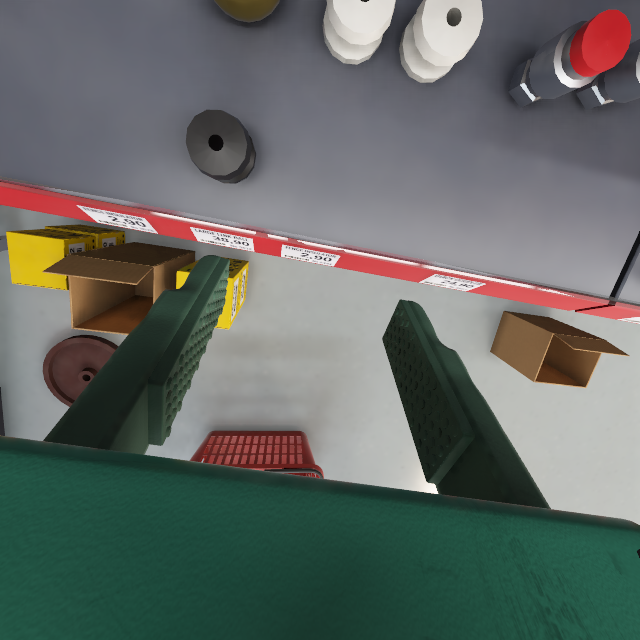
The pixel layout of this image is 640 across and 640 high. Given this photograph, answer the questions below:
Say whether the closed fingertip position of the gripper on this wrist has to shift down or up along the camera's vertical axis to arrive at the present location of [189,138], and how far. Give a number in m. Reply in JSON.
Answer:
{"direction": "up", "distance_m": 0.108}

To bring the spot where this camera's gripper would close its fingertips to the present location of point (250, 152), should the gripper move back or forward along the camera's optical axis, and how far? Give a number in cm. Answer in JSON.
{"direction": "forward", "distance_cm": 8.5}

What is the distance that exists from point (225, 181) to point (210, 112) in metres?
0.05

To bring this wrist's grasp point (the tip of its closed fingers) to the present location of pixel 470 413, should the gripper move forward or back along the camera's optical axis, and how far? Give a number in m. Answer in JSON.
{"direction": "back", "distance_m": 0.058}

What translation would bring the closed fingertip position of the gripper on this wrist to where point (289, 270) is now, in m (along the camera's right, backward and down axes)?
(-0.089, -0.862, -0.140)

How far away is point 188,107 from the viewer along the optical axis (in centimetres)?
24.7

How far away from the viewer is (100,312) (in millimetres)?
810

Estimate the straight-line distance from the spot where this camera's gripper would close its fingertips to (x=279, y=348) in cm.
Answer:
95.2

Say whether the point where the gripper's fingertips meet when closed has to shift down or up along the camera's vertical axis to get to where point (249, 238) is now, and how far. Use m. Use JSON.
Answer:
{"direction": "up", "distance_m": 0.059}

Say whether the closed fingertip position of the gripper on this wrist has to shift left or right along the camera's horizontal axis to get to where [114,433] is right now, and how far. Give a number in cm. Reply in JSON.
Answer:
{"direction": "left", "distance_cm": 3.3}

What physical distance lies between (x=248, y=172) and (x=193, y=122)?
5.1 centimetres

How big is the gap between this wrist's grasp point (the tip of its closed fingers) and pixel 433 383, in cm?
6.7

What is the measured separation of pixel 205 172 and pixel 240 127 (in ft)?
0.12

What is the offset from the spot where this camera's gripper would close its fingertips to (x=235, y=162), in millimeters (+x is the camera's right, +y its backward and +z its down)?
(-54, -78, -96)

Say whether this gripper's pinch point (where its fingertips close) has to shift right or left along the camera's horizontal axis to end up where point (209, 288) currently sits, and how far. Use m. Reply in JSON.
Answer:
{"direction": "left", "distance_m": 0.032}

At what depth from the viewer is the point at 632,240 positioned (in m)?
0.31

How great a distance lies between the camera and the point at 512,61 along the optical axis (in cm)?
25.4

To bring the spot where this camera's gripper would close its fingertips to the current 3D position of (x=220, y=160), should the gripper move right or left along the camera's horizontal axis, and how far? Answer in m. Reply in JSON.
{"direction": "left", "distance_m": 0.063}

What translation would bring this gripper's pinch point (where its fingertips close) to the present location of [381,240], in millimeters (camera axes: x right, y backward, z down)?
(57, -142, -58)

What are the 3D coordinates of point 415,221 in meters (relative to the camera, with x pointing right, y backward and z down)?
(0.082, -0.285, -0.085)
